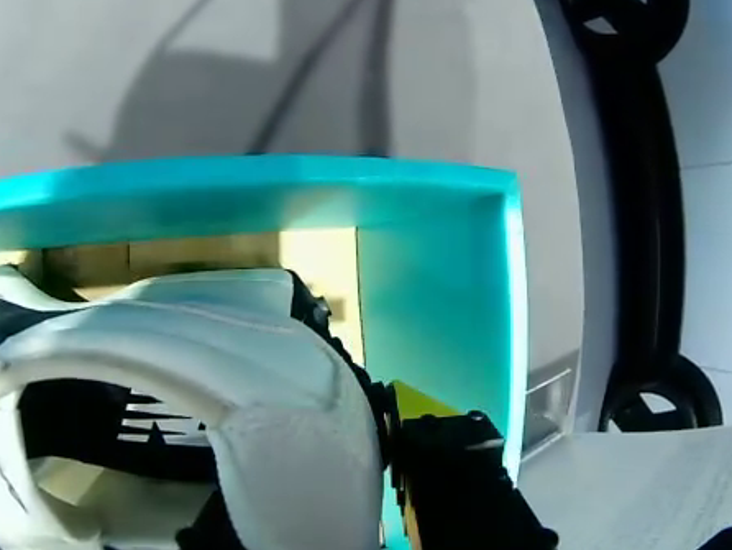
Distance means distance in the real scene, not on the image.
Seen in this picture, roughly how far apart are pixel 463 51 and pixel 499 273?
0.266 m

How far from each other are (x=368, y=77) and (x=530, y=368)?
1.013 feet

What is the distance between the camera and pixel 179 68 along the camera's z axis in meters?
0.180

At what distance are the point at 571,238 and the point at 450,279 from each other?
11.04 inches

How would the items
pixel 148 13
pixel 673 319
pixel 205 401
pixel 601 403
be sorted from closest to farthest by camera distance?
pixel 205 401 → pixel 148 13 → pixel 673 319 → pixel 601 403

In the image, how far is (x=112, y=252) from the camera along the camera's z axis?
0.560 ft

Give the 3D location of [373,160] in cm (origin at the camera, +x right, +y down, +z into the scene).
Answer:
(0.2, -3.0, 8.8)

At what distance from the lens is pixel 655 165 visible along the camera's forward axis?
4.447 feet

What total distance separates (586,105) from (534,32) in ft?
5.457

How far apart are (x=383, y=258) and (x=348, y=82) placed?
138 mm

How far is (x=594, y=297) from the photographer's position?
4.844 feet

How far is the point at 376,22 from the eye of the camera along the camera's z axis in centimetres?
23.4

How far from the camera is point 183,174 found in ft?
0.232

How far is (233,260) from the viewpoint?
0.203m

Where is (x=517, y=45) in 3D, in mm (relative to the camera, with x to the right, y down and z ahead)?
(169, -257, 301)

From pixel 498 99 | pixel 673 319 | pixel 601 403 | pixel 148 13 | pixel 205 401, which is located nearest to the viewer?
pixel 205 401

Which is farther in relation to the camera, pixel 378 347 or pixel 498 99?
pixel 498 99

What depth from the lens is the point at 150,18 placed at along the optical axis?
0.539 feet

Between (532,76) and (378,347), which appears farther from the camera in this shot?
(532,76)

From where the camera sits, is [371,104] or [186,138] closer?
[186,138]

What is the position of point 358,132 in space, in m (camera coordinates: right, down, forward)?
(-0.006, -0.102, 0.234)

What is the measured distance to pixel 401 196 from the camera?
110 mm

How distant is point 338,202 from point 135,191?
6.9cm
